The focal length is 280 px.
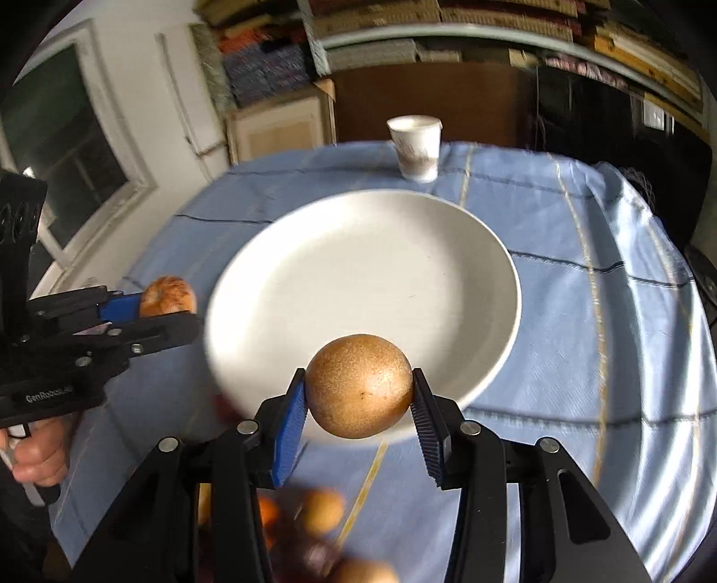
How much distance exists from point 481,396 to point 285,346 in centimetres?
15.5

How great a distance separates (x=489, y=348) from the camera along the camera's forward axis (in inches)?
6.42

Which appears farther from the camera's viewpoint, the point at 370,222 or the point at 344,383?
the point at 370,222

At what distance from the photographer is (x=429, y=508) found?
0.436 ft

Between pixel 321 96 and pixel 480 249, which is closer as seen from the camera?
pixel 480 249

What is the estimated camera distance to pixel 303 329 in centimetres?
22.7

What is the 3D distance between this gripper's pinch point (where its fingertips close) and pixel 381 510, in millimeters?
92

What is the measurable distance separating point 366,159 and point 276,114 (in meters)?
1.018

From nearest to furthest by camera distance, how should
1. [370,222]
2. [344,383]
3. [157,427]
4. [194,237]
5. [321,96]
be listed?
[344,383] < [157,427] < [370,222] < [194,237] < [321,96]

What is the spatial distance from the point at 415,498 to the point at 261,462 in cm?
12.2

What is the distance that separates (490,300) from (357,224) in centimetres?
16.3

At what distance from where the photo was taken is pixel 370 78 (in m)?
0.880

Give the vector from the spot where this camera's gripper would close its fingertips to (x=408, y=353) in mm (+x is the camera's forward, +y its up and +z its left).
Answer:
(69, 2, -34)

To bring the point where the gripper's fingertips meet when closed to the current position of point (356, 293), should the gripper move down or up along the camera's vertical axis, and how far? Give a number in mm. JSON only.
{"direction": "up", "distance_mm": 47}

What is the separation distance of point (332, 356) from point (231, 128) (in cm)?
161.6

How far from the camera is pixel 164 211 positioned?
1.072 m

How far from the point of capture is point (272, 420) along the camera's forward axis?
8.3cm

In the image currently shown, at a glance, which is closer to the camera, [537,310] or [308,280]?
[537,310]

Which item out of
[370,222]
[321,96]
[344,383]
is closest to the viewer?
[344,383]

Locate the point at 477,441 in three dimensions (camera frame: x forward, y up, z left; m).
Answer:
(0.069, -0.040, -0.034)

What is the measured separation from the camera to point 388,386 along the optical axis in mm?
100

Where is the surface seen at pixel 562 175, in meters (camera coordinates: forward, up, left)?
(0.324, 0.213, -0.331)

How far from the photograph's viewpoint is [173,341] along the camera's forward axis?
0.118m

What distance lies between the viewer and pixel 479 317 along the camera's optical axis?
0.638 ft

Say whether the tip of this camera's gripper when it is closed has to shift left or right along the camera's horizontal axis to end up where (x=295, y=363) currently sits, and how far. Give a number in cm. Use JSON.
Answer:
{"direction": "left", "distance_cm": 5.1}

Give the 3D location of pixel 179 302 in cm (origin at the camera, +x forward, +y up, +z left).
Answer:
(12.7, 0.2, 9.8)

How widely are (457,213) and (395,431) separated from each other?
0.669 ft
